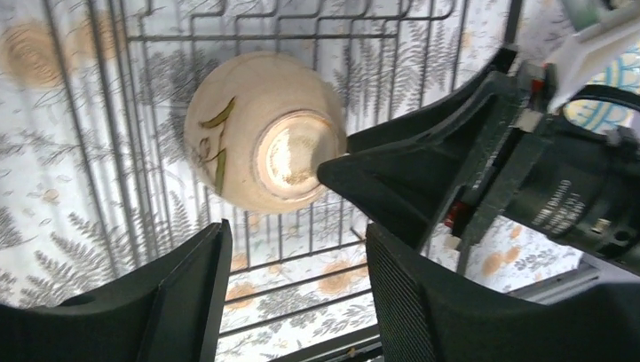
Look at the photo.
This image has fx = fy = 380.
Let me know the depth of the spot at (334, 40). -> roughly 12.4 in
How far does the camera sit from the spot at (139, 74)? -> roughly 10.2 in
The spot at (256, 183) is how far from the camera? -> roughly 9.1 in
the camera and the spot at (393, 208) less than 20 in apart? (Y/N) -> Y
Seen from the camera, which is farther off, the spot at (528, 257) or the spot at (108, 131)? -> the spot at (528, 257)
